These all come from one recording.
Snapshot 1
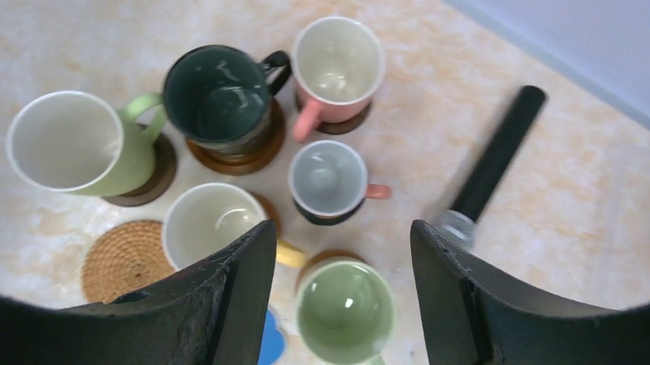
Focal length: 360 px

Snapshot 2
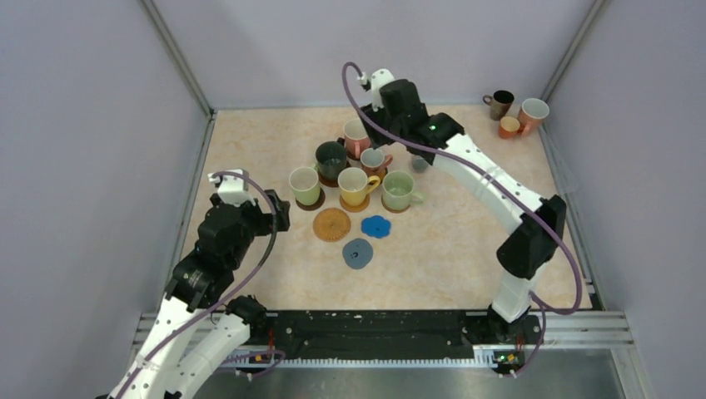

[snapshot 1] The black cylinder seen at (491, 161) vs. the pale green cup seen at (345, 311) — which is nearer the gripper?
Of the black cylinder seen at (491, 161) and the pale green cup seen at (345, 311), the manipulator's fingertips sit nearer to the pale green cup.
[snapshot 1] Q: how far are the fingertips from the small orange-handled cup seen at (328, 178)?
From the fingertips, the distance to the small orange-handled cup seen at (328, 178) comes to 196 mm.
